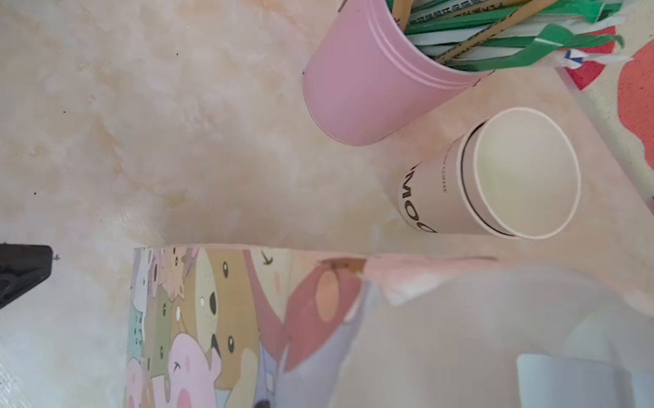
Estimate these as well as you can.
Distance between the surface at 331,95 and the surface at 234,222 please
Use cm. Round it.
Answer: About 13 cm, straight-line.
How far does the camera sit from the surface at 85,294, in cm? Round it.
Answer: About 31 cm from the camera.
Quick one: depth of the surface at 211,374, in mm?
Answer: 125 mm or so.
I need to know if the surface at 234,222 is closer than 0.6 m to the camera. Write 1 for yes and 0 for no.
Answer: 1
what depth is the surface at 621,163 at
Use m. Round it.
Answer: About 0.55 m.
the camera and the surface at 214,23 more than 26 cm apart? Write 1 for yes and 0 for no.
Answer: 1
